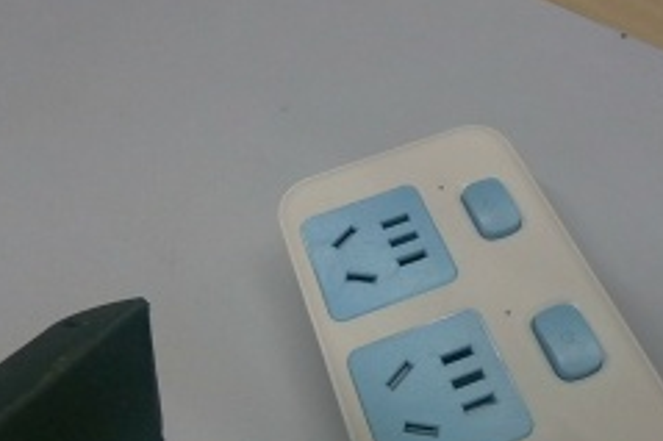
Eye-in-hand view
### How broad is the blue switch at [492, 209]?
0.5 inches

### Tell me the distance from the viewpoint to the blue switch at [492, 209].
6.3 inches

